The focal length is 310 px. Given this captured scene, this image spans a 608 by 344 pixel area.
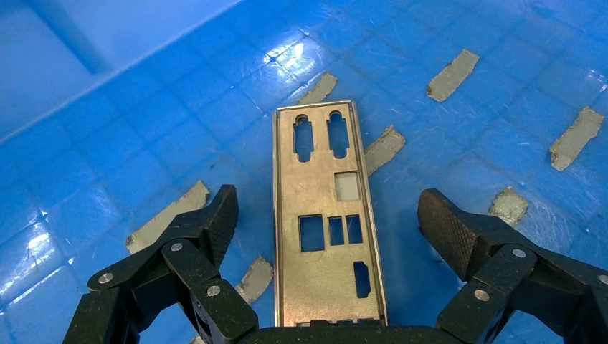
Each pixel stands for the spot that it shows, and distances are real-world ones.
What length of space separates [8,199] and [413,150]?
27.5 centimetres

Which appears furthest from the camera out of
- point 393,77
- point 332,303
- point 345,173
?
point 393,77

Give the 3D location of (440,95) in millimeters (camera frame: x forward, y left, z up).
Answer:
(217, -95, 56)

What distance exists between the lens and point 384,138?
20.6cm

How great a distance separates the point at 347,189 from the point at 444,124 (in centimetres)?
8.2

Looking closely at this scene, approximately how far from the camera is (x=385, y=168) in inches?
7.74

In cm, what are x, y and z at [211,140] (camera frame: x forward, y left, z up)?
(21.7, 6.5, 2.4)

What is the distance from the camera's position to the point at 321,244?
17.6 centimetres

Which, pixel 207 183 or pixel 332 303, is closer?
pixel 332 303

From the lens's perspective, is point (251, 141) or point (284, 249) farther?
point (251, 141)

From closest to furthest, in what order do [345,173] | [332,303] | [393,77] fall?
[332,303] < [345,173] < [393,77]

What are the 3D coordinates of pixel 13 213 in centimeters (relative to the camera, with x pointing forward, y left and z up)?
(20.6, 19.4, -2.5)

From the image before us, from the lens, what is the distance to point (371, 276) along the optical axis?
0.531ft

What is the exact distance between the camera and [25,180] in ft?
0.72

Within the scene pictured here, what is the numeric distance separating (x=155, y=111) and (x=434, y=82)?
0.21 meters

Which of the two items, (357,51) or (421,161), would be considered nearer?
(421,161)

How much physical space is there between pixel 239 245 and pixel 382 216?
0.280 feet

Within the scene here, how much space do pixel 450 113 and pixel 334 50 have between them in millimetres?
101

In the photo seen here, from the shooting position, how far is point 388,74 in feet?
0.75

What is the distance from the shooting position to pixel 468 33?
0.24m

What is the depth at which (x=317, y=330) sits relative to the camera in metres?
0.07

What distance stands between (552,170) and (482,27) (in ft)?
0.42

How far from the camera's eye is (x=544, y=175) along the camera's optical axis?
0.18 metres
